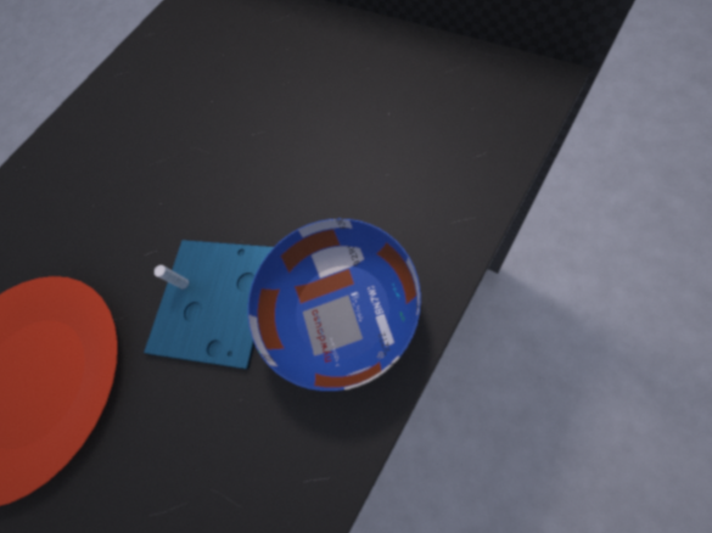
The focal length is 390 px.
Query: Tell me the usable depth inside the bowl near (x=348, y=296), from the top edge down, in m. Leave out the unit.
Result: 0.055
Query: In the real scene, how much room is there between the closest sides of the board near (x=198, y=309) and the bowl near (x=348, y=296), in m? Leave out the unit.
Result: 0.029
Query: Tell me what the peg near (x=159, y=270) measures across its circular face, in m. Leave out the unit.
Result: 0.014
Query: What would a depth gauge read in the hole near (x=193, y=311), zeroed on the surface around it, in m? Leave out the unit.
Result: 0.004
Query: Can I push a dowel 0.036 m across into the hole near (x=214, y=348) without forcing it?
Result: No.
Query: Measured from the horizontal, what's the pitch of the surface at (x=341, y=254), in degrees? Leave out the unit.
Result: 41
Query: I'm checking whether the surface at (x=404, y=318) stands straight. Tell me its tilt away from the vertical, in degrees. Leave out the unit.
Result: 41
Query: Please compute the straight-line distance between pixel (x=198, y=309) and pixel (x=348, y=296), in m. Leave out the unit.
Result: 0.191
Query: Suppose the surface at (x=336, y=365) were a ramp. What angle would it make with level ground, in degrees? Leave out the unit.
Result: 38
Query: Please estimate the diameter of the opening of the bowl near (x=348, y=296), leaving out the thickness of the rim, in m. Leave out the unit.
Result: 0.178
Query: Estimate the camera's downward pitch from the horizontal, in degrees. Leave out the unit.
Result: 67
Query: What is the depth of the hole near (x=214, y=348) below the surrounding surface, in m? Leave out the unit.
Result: 0.005
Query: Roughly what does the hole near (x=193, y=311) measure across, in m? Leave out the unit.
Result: 0.026
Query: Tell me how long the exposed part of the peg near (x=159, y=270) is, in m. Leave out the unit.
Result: 0.050
